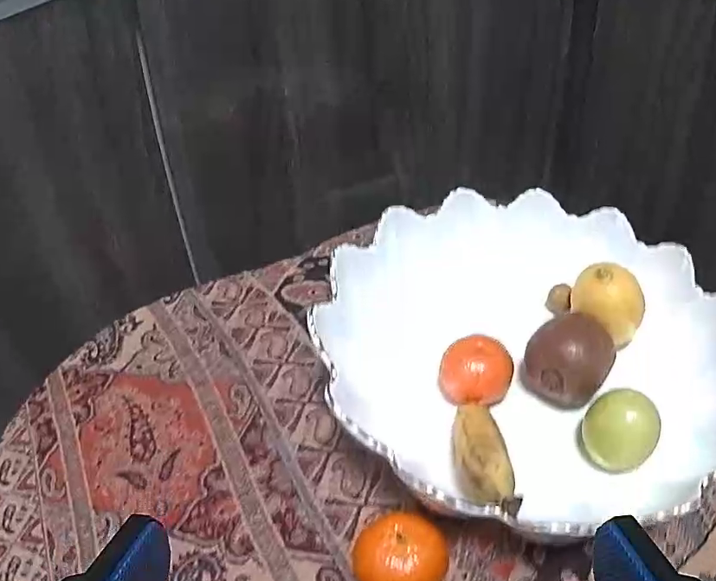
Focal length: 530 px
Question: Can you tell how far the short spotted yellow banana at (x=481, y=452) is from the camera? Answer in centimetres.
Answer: In camera coordinates, the short spotted yellow banana at (x=481, y=452) has a depth of 24.3 cm.

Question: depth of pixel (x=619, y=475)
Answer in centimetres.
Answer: Pixel (x=619, y=475) appears at a camera distance of 27.3 cm.

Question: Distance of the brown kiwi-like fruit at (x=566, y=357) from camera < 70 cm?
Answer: Yes

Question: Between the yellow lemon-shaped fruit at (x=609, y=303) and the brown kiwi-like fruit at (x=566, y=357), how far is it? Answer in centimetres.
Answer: In the real scene, the brown kiwi-like fruit at (x=566, y=357) and the yellow lemon-shaped fruit at (x=609, y=303) are separated by 5.9 cm, point to point.

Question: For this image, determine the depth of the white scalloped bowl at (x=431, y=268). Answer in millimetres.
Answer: In this image, the depth of the white scalloped bowl at (x=431, y=268) is roughly 389 mm.

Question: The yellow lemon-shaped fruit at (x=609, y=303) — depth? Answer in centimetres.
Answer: The yellow lemon-shaped fruit at (x=609, y=303) is at a depth of 32.5 cm.

